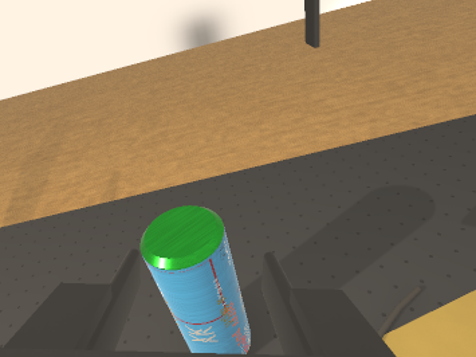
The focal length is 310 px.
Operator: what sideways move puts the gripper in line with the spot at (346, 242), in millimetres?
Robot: Probably 148 millimetres to the right.
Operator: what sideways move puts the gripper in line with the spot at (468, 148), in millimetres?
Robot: Probably 332 millimetres to the right.
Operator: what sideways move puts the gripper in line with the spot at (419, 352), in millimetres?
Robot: Probably 158 millimetres to the right.
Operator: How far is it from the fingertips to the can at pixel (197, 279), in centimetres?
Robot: That's about 4.9 centimetres.
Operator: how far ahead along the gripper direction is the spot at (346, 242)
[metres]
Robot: Roughly 0.180 metres.
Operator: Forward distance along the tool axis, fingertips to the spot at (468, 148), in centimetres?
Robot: Close to 27.6 centimetres.
